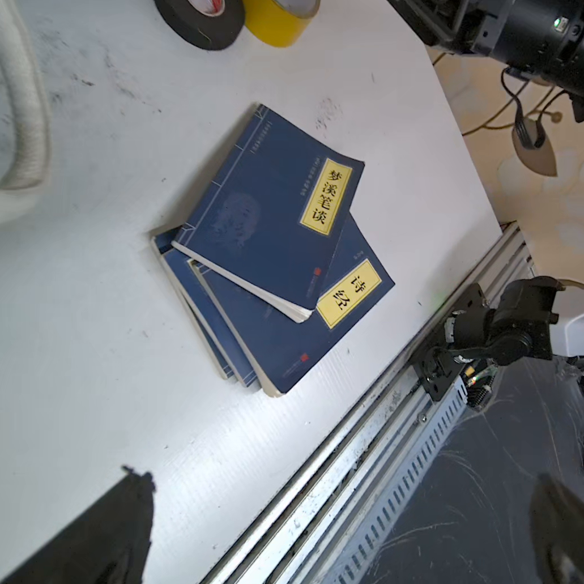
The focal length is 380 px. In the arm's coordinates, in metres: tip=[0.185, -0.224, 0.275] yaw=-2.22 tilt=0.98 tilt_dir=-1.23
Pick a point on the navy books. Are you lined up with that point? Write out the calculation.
Navy books: pixel (269, 247)
Spot straight below the gripper: (127, 434)
Gap right in the image ≈ 0.082 m
Gap up in the image ≈ 0.145 m
Image right, in the arm's axes = (cos(yaw), sin(yaw)) = (cos(-2.22), sin(-2.22)) = (-0.605, -0.797)
Image up, in the arm's axes = (-sin(yaw), cos(yaw)) = (0.797, -0.605)
Move = gap right * image right + gap up * image up = 0.082 * (-0.605, -0.797) + 0.145 * (0.797, -0.605) = (0.066, -0.153) m
Goal = tip + move = (0.185, -0.224) + (0.066, -0.153) = (0.251, -0.377) m
Distance to move = sqrt(0.066^2 + (-0.153)^2) = 0.167 m
Lined up (within 0.02 m)? 0.167 >= 0.02, so no
